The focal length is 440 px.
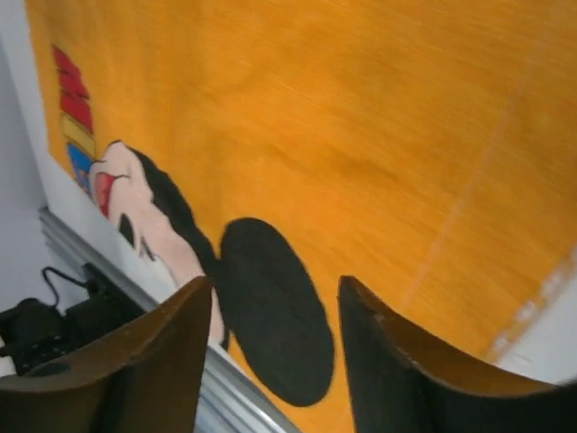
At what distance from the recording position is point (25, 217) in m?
0.78

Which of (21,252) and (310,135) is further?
(21,252)

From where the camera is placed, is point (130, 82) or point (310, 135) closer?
point (310, 135)

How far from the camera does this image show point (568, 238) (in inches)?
6.55

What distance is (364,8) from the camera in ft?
0.64

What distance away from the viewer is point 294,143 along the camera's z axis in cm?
25.4

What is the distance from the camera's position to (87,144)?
1.616 ft

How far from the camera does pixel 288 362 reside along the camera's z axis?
343mm

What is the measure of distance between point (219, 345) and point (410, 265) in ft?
0.87

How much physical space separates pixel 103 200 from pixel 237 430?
0.30 m

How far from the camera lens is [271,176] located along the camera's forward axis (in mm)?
279

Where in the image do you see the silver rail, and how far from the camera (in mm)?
(269,426), 413 mm

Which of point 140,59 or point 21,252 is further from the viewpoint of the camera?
point 21,252

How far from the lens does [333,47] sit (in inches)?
8.38

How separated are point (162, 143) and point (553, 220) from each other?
29.4 cm

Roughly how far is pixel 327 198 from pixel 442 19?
4.33 inches

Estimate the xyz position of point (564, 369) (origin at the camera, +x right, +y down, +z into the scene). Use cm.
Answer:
(11.8, 6.6, 18.5)

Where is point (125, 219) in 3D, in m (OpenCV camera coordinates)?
(-0.182, 0.003, 0.488)
